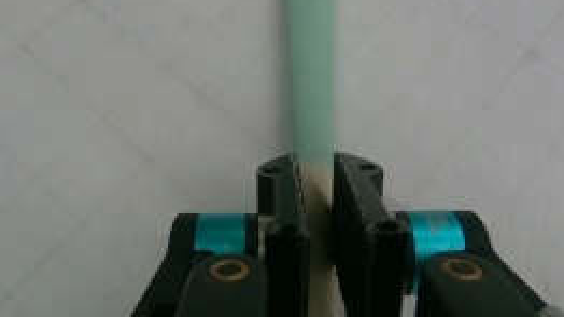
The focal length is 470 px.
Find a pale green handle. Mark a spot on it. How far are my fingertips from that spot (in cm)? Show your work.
Where the fingertips would meet: pixel (303, 205), depth ~ 11.2 cm
Pale green handle: pixel (311, 26), depth ~ 14.1 cm
Ahead = object depth - fingertip depth = 14.1 - 11.2 = 2.9 cm
Right of the fingertips ~ 0.5 cm
Down from the fingertips ~ -5.2 cm
Distance = sqrt(ahead**2 + right**2 + down**2) = sqrt(2.9**2 + 0.5**2 + (-5.2)**2) = 6.0 cm
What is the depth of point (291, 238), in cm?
7.3
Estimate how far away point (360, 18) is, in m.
0.142
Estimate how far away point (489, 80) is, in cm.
13.2
